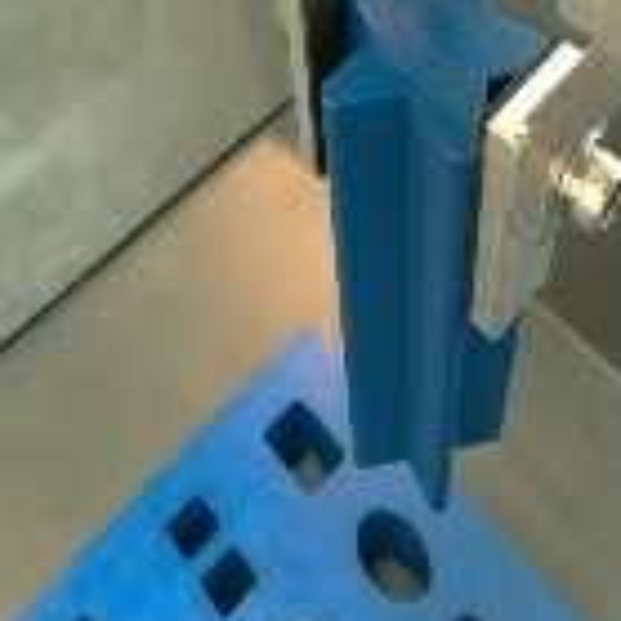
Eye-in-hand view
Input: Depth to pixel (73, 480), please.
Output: 46.4 centimeters
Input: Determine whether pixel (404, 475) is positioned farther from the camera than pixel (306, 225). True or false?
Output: false
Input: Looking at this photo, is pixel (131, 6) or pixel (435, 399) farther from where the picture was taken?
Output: pixel (131, 6)
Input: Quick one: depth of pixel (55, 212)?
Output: 53.6 centimeters
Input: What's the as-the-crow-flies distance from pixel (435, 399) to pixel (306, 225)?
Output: 40.4 centimeters
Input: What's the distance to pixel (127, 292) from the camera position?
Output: 53.5 centimeters
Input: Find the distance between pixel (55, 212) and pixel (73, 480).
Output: 15.8 centimeters
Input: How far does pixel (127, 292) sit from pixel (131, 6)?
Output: 16.3 centimeters
